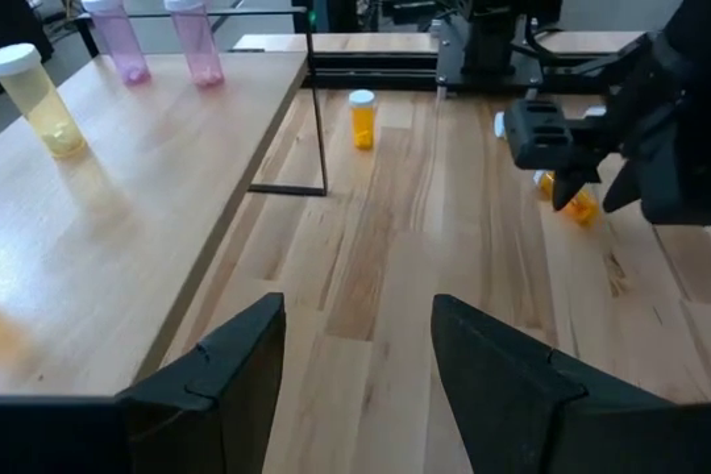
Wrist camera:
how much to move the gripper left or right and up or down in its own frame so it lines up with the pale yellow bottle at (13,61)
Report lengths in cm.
Left 18.0 cm, up 6.9 cm.
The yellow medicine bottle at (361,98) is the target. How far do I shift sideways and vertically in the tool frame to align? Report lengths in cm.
Right 2.4 cm, up 4.3 cm.
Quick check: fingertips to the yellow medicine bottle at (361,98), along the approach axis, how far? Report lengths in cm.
37.6 cm.
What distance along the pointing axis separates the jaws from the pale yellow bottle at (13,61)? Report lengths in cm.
14.9 cm.
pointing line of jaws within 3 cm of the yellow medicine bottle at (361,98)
No.
